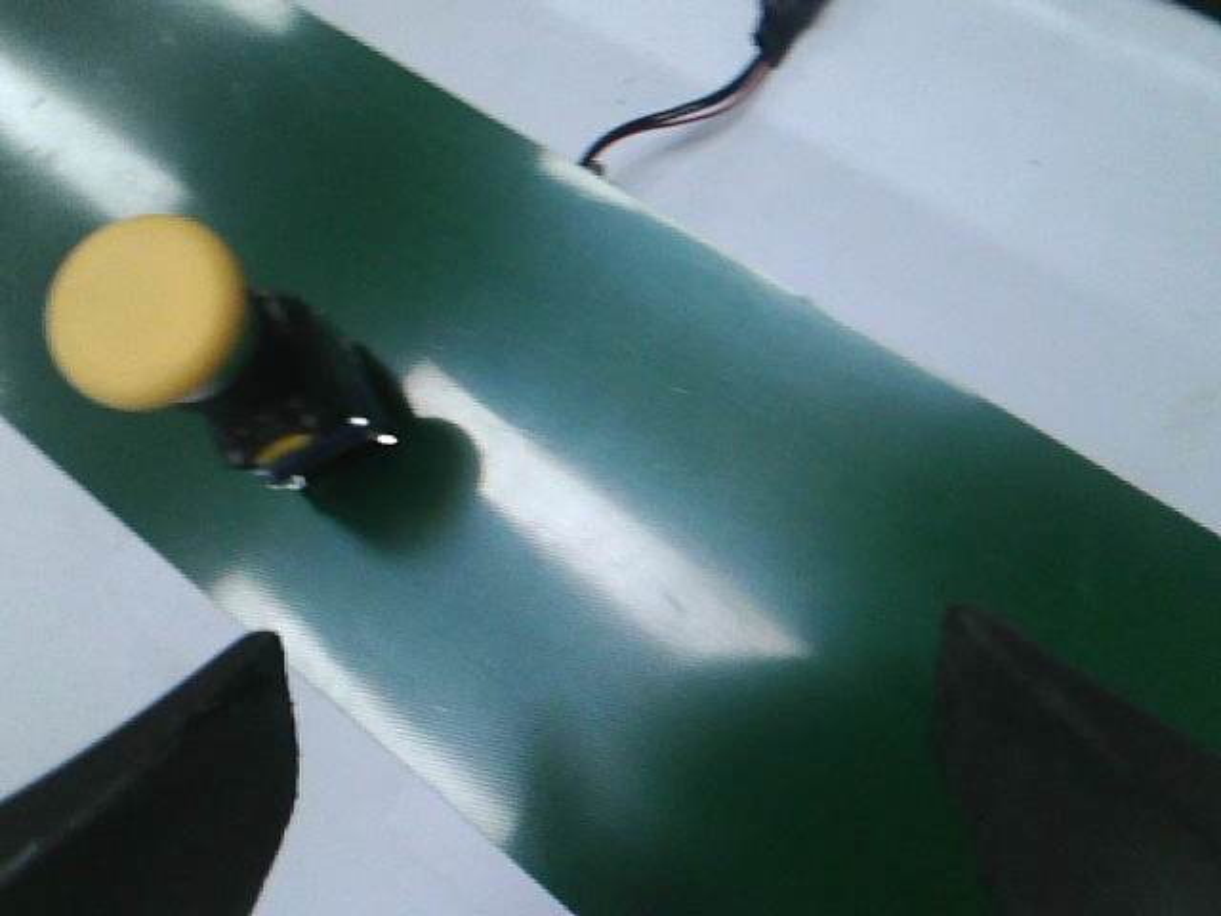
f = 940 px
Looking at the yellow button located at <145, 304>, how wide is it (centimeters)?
3.2 centimeters
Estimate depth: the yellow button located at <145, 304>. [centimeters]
14.8 centimeters
